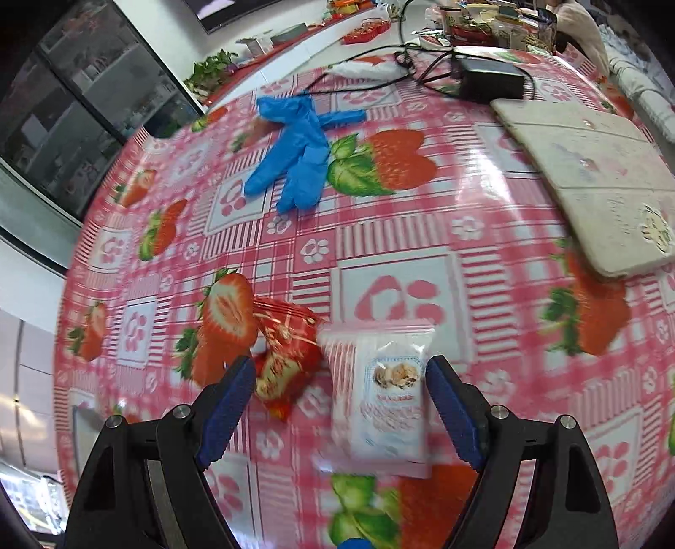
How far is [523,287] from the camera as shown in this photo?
11.7 centimetres

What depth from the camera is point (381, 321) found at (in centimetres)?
13.6

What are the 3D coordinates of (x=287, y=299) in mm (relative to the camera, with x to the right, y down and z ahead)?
(-33, 6, 157)

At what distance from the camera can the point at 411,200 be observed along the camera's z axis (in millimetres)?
157

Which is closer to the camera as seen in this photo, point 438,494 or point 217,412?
point 217,412

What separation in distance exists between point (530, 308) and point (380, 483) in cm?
12.0

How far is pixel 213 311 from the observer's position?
0.564 ft

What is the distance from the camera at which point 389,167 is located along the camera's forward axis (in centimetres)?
17.3

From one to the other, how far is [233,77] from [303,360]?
195.6 centimetres

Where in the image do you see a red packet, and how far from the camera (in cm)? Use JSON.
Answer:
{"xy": [287, 359], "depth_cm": 11.8}

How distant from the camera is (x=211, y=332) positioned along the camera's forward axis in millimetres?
166

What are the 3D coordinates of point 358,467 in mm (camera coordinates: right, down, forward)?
(9, 91, 110)

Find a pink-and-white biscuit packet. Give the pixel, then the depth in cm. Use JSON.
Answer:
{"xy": [388, 389], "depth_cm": 10.4}

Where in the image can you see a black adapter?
(490, 80)

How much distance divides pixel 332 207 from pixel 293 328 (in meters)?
0.09

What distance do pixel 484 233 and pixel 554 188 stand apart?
6.7 centimetres

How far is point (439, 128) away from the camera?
0.575 feet

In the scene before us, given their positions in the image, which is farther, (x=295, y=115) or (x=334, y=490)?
(x=295, y=115)

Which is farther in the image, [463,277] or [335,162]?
[335,162]

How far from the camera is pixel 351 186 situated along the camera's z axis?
176 millimetres
